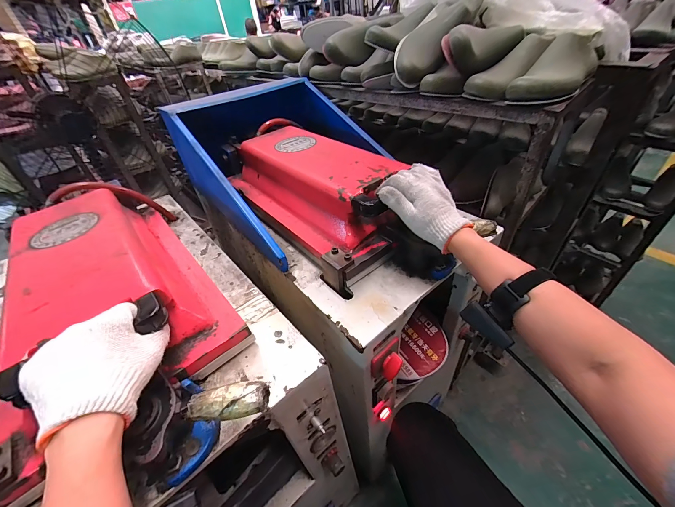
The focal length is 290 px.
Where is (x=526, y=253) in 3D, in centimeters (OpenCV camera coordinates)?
(63.9, 0.1, 97.5)

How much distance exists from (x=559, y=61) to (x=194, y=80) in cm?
249.2

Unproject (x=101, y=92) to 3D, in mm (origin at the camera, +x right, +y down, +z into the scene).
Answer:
(-1201, -818, 1465)

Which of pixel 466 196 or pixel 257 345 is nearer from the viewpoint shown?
pixel 257 345

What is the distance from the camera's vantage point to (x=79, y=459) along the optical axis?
0.224 meters

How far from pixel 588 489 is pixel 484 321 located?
1.073 metres

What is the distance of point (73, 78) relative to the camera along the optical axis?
4.513 ft

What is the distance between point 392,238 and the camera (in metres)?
0.514

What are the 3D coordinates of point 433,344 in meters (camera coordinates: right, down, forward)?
(0.246, 0.232, 0.737)

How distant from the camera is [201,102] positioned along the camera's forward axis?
73.1cm

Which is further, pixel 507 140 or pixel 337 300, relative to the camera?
pixel 507 140

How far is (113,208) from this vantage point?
1.771ft

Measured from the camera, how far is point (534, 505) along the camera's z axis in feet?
3.203

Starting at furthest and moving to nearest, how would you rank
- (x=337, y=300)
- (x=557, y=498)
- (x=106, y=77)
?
(x=106, y=77)
(x=557, y=498)
(x=337, y=300)

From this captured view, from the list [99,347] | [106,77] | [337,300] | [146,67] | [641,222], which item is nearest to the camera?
[99,347]

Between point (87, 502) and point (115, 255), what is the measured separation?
0.303 metres

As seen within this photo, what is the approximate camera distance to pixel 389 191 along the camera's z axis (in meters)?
0.441

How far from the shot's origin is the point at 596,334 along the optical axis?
11.94 inches

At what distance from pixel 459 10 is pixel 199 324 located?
0.788m

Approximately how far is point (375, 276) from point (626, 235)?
1323 millimetres

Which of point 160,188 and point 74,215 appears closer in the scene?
point 74,215

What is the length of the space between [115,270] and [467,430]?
1261 millimetres

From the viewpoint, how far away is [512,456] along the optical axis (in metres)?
1.040
